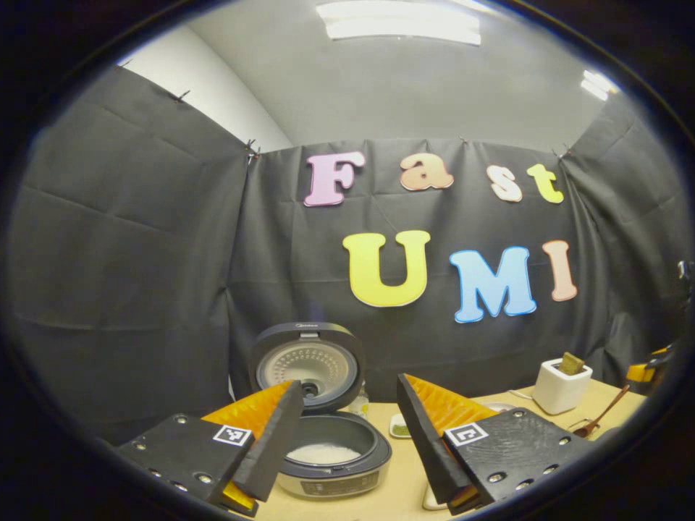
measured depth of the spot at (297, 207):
41.0 inches
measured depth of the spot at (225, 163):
39.7 inches
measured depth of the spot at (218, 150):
37.3 inches
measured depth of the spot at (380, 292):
33.3 inches
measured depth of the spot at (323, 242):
37.7 inches
